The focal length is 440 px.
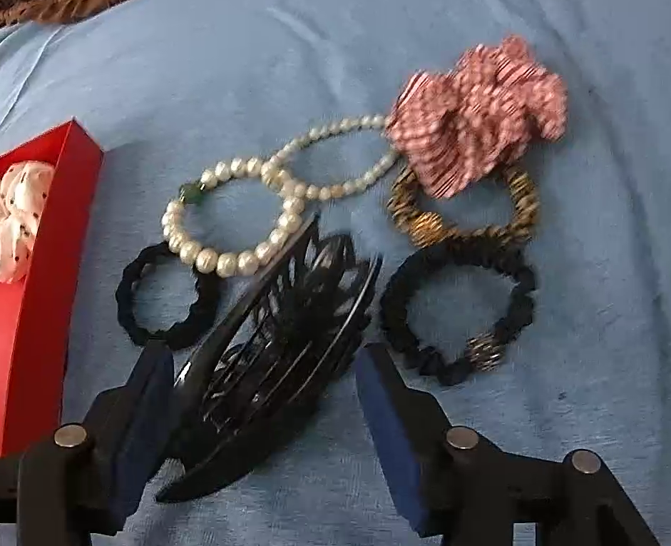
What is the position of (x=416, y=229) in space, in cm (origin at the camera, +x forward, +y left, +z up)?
(17.4, -3.3, 1.7)

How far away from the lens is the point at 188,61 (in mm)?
277

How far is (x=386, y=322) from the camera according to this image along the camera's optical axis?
0.524 ft

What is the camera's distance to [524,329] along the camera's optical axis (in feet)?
0.492

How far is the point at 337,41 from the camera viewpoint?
24.3 cm

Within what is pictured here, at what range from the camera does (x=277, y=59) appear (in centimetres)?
25.0

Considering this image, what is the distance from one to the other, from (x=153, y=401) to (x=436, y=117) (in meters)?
0.134

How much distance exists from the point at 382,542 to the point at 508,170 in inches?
5.90

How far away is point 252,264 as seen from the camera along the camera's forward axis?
186mm

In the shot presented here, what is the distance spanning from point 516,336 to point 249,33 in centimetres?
26.0

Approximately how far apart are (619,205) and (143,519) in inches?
9.18

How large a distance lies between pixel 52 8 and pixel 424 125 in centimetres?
52.1

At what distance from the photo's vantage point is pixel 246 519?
5.52 inches

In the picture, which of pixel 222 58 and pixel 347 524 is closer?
pixel 347 524

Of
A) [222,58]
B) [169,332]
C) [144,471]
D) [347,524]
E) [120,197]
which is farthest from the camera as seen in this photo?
[222,58]

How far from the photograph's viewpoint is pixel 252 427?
0.423ft

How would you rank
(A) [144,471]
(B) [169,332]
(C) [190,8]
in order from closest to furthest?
1. (A) [144,471]
2. (B) [169,332]
3. (C) [190,8]

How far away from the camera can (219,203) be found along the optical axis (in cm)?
21.1

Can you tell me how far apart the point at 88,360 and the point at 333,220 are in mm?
137

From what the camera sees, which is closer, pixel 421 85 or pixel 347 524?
pixel 347 524

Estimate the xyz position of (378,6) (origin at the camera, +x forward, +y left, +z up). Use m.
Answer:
(0.250, -0.035, 0.173)

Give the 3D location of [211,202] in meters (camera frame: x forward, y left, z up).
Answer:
(0.214, 0.063, 0.036)

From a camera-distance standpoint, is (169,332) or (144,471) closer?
(144,471)
